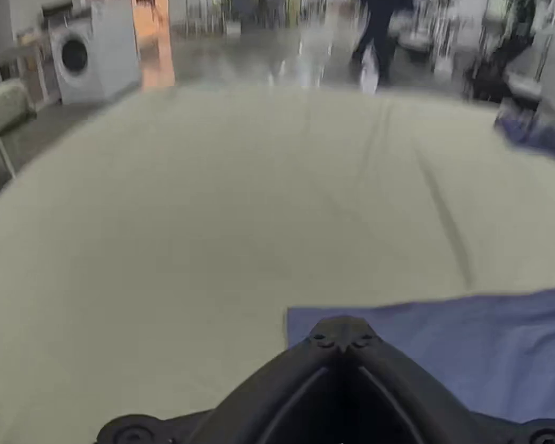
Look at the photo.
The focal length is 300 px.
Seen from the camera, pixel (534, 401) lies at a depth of 7 inches.
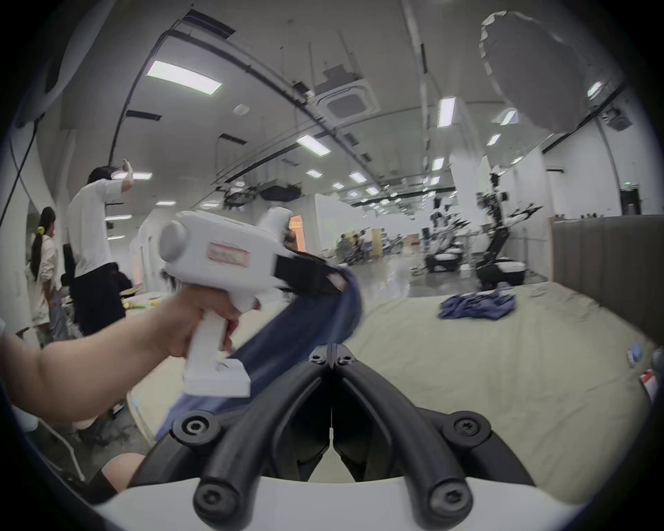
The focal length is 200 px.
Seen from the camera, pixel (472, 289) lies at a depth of 91 inches.
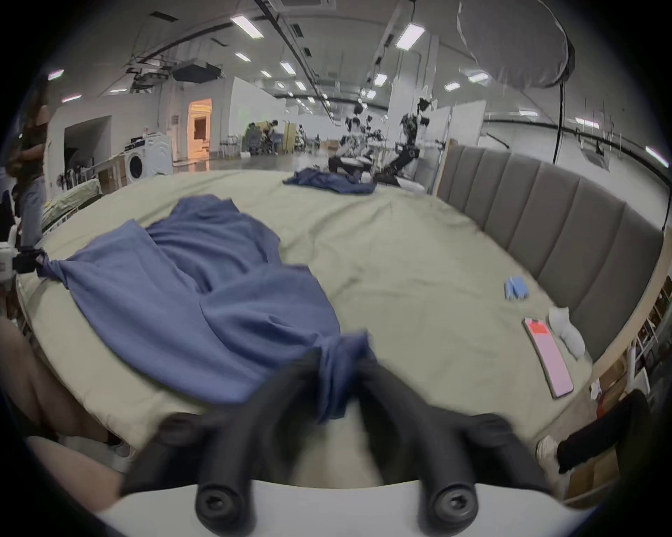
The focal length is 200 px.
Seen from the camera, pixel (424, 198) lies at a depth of 35 inches.
